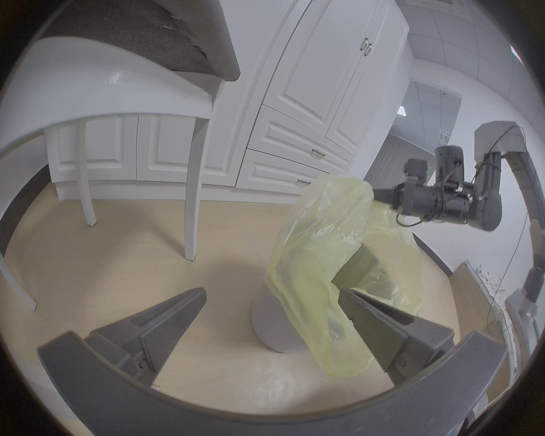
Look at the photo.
Query: How far does point (301,123) lie from the point of view of this shot?
(a) 10.3 in
(b) 23.1 in
(c) 15.5 in
Result: (b)
Query: What is the distance between the camera and point (175,154)?
(a) 11.0 in
(b) 17.1 in
Result: (b)
Query: In this image, which is closer: point (268,85) or point (165,103)?
(a) point (268,85)
(b) point (165,103)
Result: (b)
